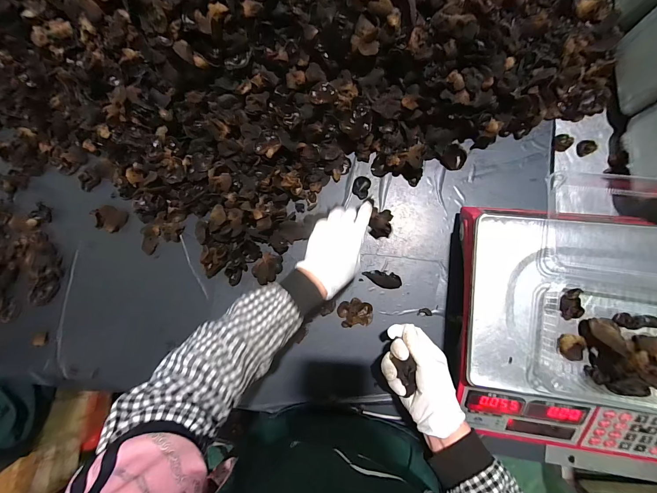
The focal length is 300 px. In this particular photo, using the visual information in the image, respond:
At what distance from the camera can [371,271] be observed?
0.501 m

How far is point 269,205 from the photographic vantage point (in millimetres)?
513

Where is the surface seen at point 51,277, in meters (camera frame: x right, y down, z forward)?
(-0.517, 0.057, 0.562)

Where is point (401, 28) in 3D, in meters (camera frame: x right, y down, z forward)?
(0.097, -0.289, 0.398)

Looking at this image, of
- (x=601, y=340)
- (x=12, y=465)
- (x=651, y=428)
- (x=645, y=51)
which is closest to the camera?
(x=601, y=340)

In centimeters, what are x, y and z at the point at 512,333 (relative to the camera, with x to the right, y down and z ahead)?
(23.0, 10.8, 37.4)

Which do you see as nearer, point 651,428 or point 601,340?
point 601,340

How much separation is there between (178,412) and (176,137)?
43.8 centimetres

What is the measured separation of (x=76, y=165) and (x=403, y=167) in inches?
25.11

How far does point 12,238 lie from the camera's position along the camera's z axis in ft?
1.949

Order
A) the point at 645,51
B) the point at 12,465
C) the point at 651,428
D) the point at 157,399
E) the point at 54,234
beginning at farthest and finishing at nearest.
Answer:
the point at 12,465 → the point at 54,234 → the point at 645,51 → the point at 651,428 → the point at 157,399

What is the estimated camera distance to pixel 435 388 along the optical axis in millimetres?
371

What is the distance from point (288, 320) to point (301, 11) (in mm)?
438

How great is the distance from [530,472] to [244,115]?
4.731 feet

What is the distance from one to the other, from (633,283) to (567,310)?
0.282 feet

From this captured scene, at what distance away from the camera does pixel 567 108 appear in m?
0.486

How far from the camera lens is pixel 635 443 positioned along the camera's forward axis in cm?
39.0

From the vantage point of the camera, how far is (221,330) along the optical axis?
1.129 feet

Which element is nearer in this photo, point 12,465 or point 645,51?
point 645,51

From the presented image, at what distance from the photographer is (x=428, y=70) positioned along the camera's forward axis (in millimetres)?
436

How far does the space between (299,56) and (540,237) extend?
0.431 metres

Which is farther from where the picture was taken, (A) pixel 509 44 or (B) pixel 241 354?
(A) pixel 509 44

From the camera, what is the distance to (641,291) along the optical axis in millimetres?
358
